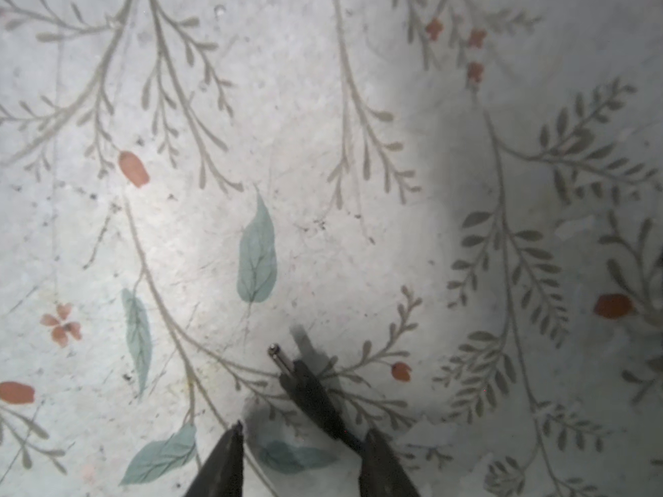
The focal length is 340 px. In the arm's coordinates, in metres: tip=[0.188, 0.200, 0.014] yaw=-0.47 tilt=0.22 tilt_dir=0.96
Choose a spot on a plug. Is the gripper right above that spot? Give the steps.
Plug: pixel (299, 381)
Going straight down, the gripper lands at: (298, 427)
Offset right in the image ~ 0.000 m
Offset up in the image ~ 0.015 m
Image right, in the arm's axes = (cos(yaw), sin(yaw)) = (cos(-0.47), sin(-0.47)) = (0.892, -0.453)
Image up, in the arm's axes = (-sin(yaw), cos(yaw)) = (0.453, 0.892)
Move = offset right * image right + offset up * image up = 0.000 * (0.892, -0.453) + 0.015 * (0.453, 0.892) = (0.007, 0.013) m
New position = tip + move = (0.188, 0.200) + (0.007, 0.013) = (0.195, 0.213) m
Length of the move = sqrt(0.007**2 + 0.013**2) = 0.015 m
Lined up (within 0.02 m)? 0.015 < 0.02, so yes
